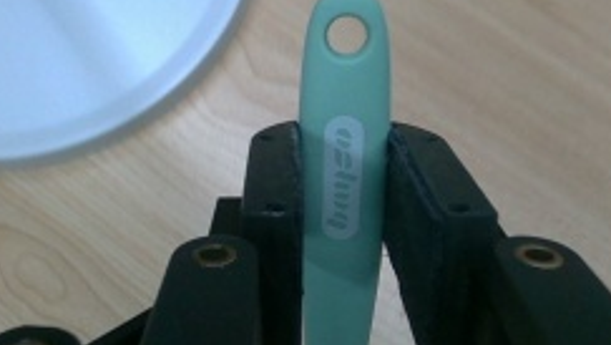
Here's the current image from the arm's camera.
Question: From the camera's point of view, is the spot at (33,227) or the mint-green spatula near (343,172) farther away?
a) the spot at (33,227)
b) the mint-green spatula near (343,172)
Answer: a

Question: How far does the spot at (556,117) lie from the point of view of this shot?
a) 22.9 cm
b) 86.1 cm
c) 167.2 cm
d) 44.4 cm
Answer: a

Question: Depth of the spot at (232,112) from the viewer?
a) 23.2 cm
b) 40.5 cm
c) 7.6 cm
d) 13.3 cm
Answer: a

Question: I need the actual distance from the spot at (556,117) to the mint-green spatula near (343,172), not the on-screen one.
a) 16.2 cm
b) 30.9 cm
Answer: a

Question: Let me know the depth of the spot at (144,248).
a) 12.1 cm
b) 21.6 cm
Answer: b

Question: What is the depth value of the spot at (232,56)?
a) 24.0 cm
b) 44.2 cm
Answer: a

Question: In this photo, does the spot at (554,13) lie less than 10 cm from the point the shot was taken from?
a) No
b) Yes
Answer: a

